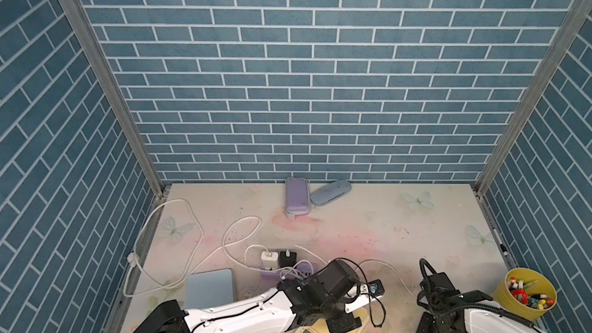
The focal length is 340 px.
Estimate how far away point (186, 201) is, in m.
1.183
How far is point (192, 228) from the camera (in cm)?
111.5
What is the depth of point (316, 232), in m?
1.107
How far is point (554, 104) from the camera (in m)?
0.920
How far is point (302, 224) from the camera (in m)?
1.127
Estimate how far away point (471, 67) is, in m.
0.936
